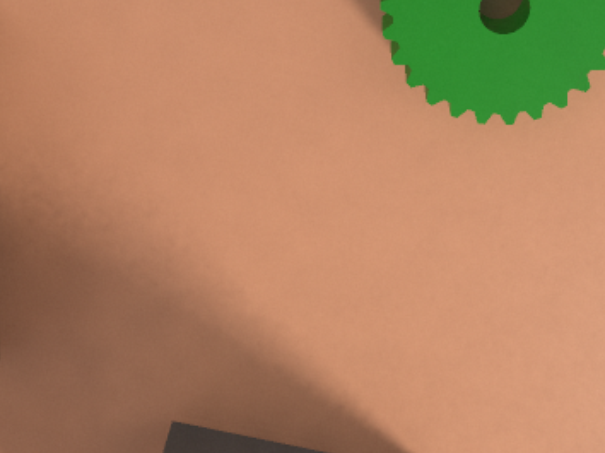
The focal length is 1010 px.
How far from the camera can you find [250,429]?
0.238 meters

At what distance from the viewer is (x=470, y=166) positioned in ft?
0.667

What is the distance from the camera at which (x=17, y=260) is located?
8.69 inches

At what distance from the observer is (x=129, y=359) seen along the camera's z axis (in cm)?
23.1

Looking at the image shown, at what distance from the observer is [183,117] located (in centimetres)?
20.3

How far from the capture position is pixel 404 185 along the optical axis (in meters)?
0.206

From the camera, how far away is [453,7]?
17.8 centimetres

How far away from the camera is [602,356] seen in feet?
0.729
